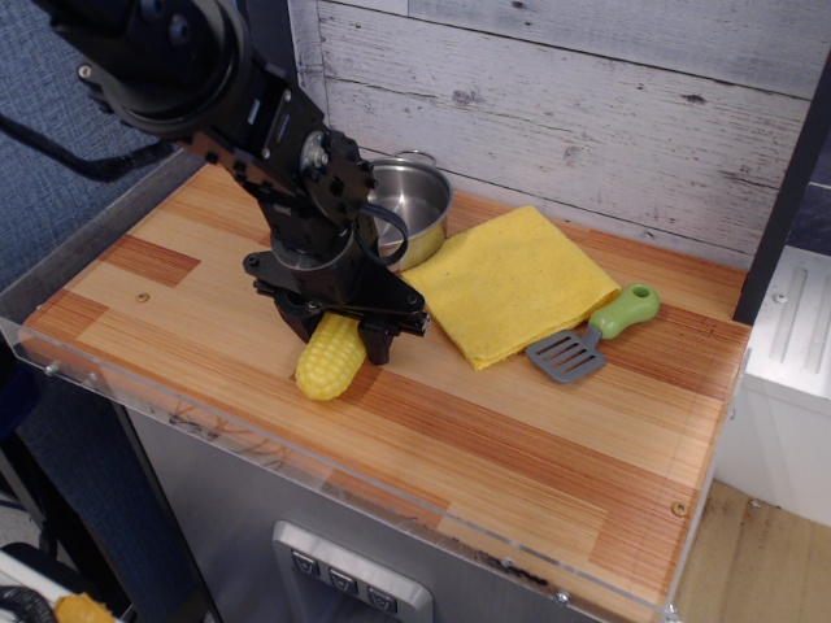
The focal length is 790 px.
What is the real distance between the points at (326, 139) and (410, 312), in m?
0.115
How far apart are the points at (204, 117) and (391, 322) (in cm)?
19.7
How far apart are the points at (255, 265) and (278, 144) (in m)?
0.151
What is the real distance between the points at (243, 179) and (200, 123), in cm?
6.2
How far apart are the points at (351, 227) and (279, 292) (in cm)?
8.7
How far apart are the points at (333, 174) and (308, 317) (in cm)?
14.2
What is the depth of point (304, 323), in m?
0.448
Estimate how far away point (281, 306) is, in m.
0.429
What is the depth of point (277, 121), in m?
0.280
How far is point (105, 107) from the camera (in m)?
0.261
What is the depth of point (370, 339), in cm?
42.4
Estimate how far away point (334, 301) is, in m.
0.406
